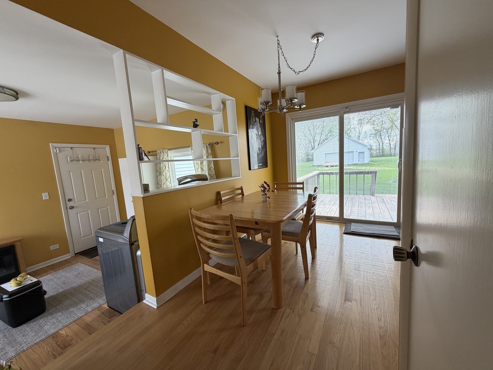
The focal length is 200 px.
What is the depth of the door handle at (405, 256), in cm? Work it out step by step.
Opposite edges: (393, 256), (418, 256)
True size: about 8.1 cm
Apparent size = 418 - 393 = 25 px
Depth = focal length * true size / apparent size = 200 * 8.1 / 25 = 64.8 cm
